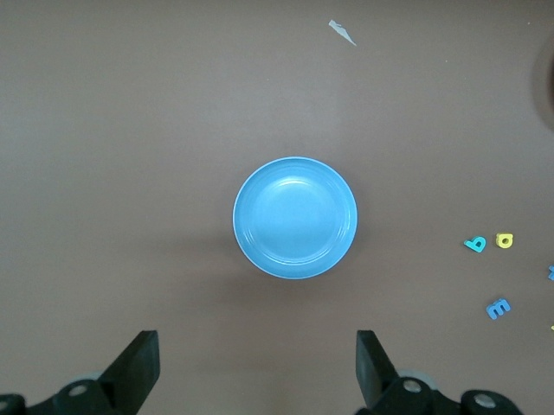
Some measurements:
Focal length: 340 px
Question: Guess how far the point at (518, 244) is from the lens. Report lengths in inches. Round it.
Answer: 22 in.

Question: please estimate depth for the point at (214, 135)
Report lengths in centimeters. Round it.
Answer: 54 cm.

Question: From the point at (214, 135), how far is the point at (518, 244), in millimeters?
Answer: 547 mm.

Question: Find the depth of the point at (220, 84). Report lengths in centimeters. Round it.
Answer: 53 cm.

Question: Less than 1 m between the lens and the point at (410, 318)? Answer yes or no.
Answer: Yes.

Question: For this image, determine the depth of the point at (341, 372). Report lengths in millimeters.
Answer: 595 mm.

